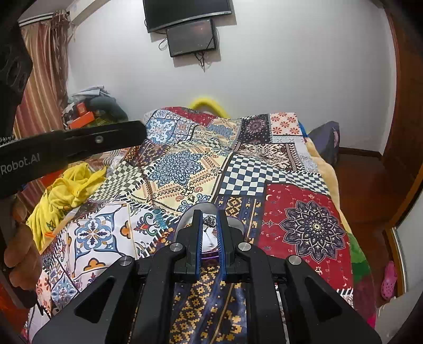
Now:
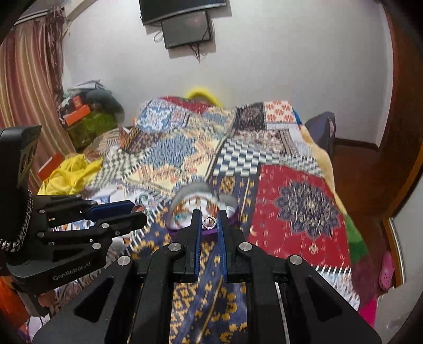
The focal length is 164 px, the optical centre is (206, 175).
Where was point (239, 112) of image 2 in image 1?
[245, 124]
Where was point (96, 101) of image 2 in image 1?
[101, 108]
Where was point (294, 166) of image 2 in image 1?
[300, 184]
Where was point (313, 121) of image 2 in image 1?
[318, 131]
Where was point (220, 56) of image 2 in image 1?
[224, 65]
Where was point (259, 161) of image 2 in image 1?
[266, 179]
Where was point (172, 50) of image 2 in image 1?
[177, 58]
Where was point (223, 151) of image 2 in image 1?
[230, 168]
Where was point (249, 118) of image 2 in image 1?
[254, 131]
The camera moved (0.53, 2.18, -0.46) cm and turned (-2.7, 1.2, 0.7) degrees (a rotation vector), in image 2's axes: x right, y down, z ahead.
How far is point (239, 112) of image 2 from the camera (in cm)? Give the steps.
Same point in image 1: (245, 124)
Lens distortion: small
With the camera's turn undone = (245, 124) rotated by (2.7, -1.2, -0.7) degrees = (241, 115)
Shift in y = 115 - 112 = 3 px, too small to triangulate
Depth by eye ≈ 72.3 cm
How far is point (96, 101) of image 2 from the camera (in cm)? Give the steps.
Same point in image 1: (101, 108)
Lens distortion: too large to triangulate
Depth by eye ≈ 127.5 cm
